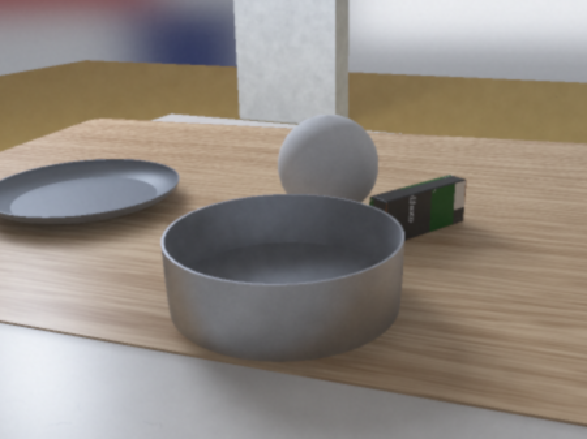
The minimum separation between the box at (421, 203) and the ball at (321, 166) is 2.2 cm.
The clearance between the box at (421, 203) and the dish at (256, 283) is 2.8 cm.
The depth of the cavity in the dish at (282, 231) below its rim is 2.9 cm.
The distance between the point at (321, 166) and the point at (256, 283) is 10.4 cm.
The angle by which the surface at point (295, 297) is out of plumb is 0°.
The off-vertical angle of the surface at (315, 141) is 42°.
